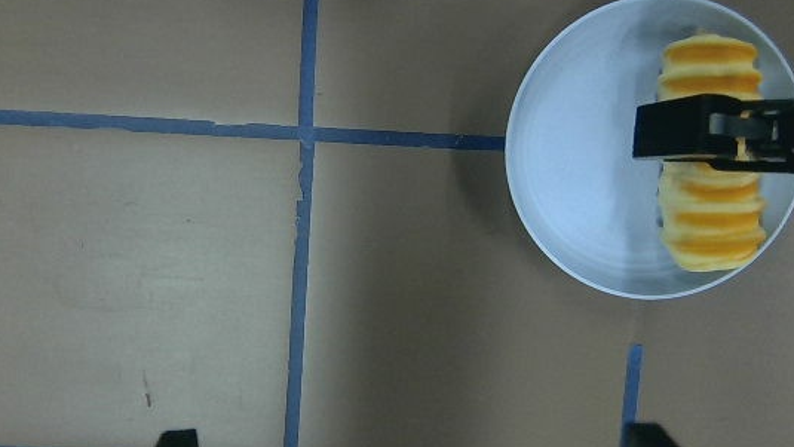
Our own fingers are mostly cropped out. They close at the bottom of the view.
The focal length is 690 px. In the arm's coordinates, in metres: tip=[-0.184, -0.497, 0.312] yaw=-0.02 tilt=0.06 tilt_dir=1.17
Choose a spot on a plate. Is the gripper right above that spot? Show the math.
Plate: at (581, 192)
Spot straight below the gripper: (364, 250)
Error right in the image ≈ 0.151 m
Error up in the image ≈ 0.038 m
Image right, in the arm's axes = (cos(yaw), sin(yaw)) = (cos(-0.02), sin(-0.02)) = (1.000, -0.020)
Image up, in the arm's axes = (-sin(yaw), cos(yaw)) = (0.020, 1.000)
Move = error right × image right + error up × image up = 0.151 × (1.000, -0.020) + 0.038 × (0.020, 1.000) = (0.152, 0.035) m
Goal = tip + move = (-0.184, -0.497) + (0.152, 0.035) = (-0.032, -0.462) m
Distance to move = √(0.152² + 0.035²) = 0.156 m
Lined up (within 0.02 m)? 0.156 ≥ 0.02, so no
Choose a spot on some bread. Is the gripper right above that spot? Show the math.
Bread: at (713, 207)
Spot straight below the gripper: (364, 250)
Error right in the image ≈ 0.222 m
Error up in the image ≈ 0.029 m
Image right, in the arm's axes = (cos(yaw), sin(yaw)) = (cos(-0.02), sin(-0.02)) = (1.000, -0.020)
Image up, in the arm's axes = (-sin(yaw), cos(yaw)) = (0.020, 1.000)
Move = error right × image right + error up × image up = 0.222 × (1.000, -0.020) + 0.029 × (0.020, 1.000) = (0.223, 0.025) m
Goal = tip + move = (-0.184, -0.497) + (0.223, 0.025) = (0.039, -0.472) m
Distance to move = √(0.223² + 0.025²) = 0.224 m
Lined up (within 0.02 m)? 0.224 ≥ 0.02, so no
